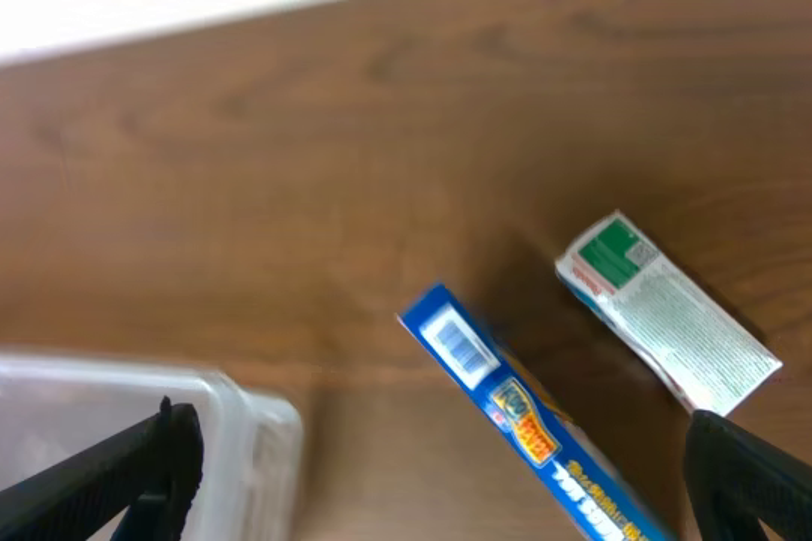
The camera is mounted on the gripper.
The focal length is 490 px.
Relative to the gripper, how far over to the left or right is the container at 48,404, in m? About 0.298 metres to the left, I think.
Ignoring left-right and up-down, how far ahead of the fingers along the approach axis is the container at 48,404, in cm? Approx. 21.6 centimetres.
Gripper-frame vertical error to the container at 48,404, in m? Go 0.175 metres down.
